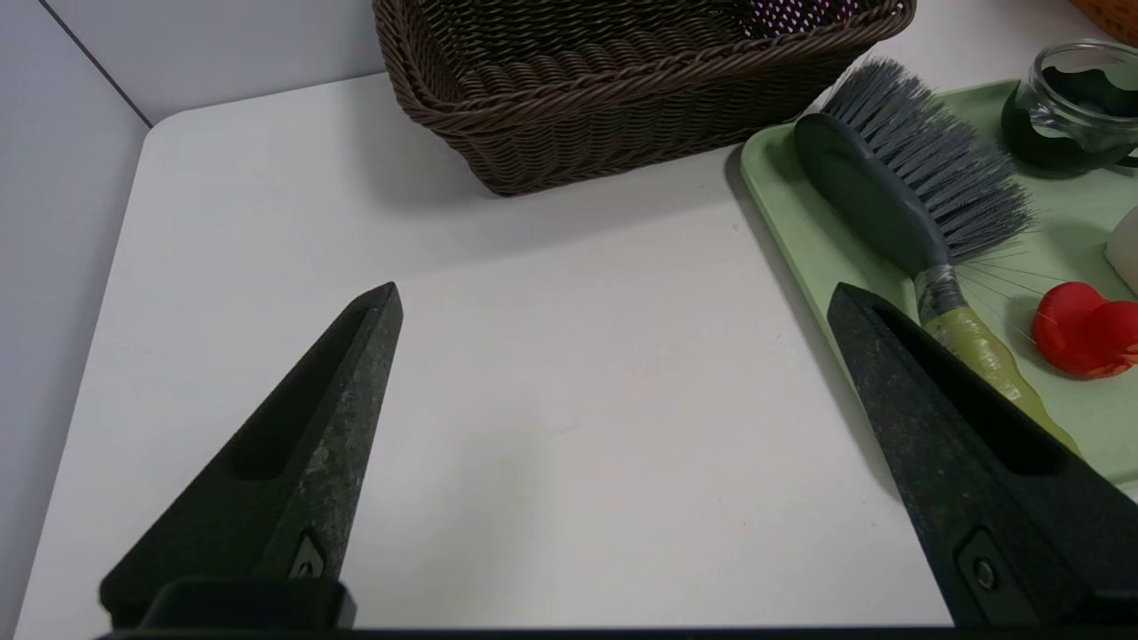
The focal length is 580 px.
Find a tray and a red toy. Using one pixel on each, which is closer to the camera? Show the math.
Tray: at (782, 204), depth: about 36.8 cm
Red toy: at (1080, 330), depth: about 28.6 cm
Comparison: 28.6 < 36.8
Closer to the camera: red toy
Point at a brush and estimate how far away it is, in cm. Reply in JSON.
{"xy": [907, 196], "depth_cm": 30.8}
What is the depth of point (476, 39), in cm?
43.8
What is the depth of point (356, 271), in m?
0.369
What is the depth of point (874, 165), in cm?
32.0
